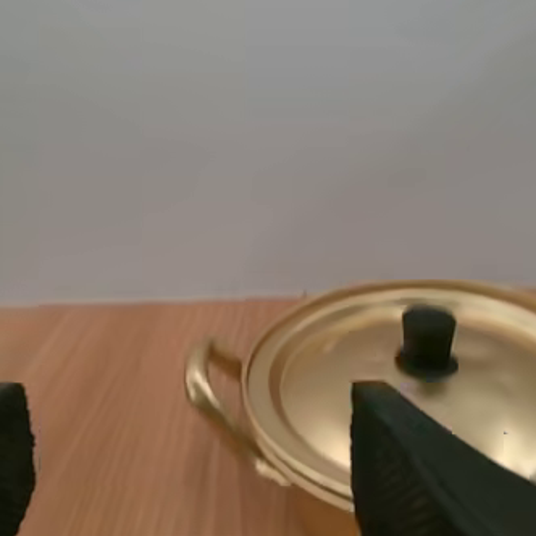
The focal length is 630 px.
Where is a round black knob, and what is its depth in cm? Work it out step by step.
Position in the image: (430, 326)
Opposite edges: (426, 305), (426, 378)
Size in the image = 378 - 305 = 73 px
True size ~ 3.1 cm
Distance from the camera = focal length * true size / size in the image = 630 * 3.1 / 73 = 26.8 cm
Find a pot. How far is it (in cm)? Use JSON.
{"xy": [523, 378], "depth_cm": 26.3}
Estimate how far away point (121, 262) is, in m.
0.517
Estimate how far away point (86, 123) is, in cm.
46.7
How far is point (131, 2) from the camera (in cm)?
42.7
